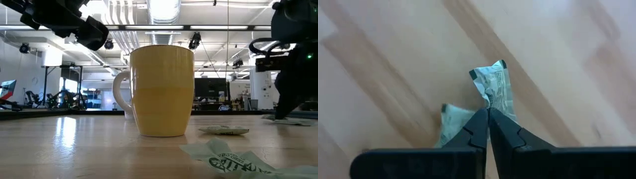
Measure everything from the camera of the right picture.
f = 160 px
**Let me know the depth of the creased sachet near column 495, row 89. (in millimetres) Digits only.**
112

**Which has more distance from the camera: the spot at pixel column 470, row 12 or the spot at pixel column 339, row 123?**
spot at pixel column 470, row 12

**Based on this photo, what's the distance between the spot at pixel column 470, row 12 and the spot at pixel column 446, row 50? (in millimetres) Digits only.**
36

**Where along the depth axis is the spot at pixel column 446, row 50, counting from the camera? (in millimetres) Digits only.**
118

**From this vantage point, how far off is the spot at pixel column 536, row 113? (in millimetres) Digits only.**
125

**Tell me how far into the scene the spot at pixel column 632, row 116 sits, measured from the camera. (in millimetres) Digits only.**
139

